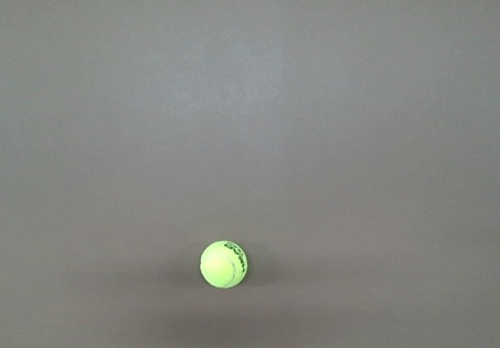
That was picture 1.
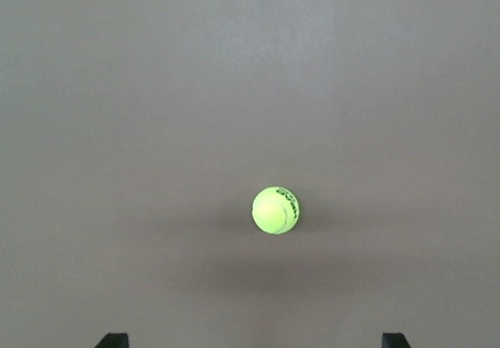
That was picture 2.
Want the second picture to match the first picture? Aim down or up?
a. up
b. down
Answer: a
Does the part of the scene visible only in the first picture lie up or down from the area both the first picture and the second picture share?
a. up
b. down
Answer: a
